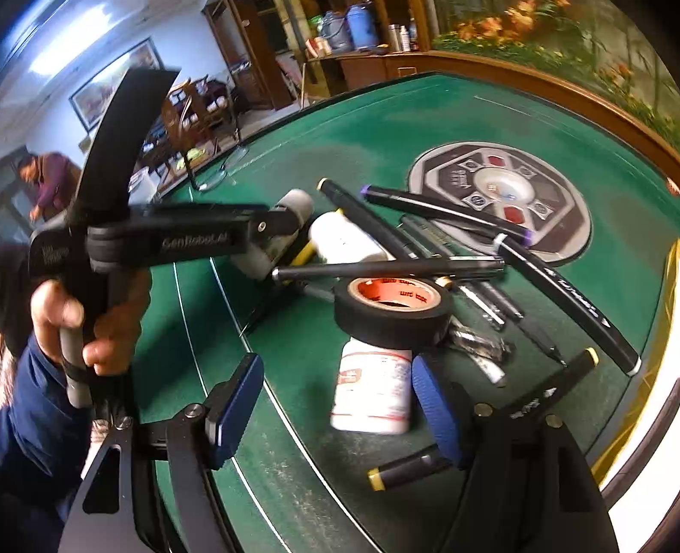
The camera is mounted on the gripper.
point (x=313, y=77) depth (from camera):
70in
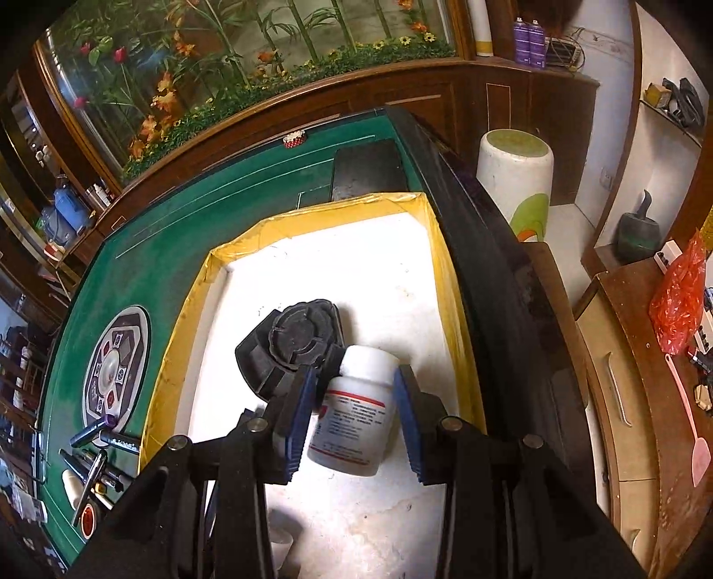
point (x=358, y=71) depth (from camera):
30in
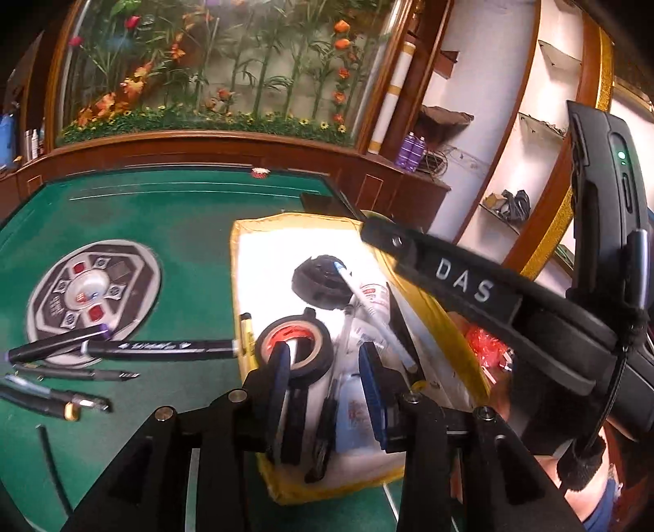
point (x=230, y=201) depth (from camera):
16in
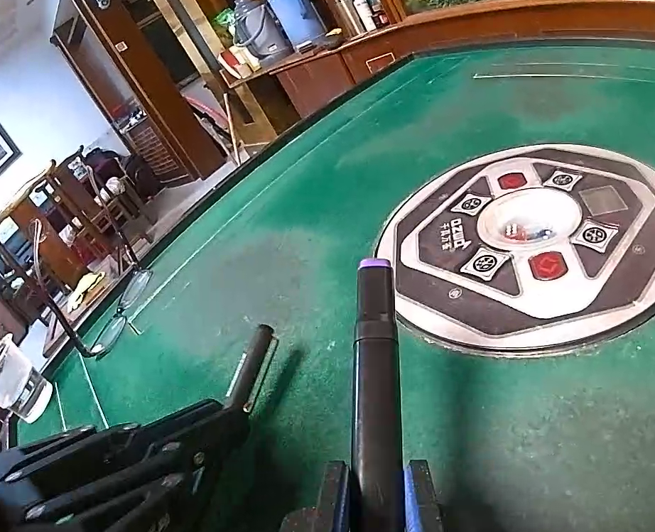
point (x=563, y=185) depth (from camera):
10in
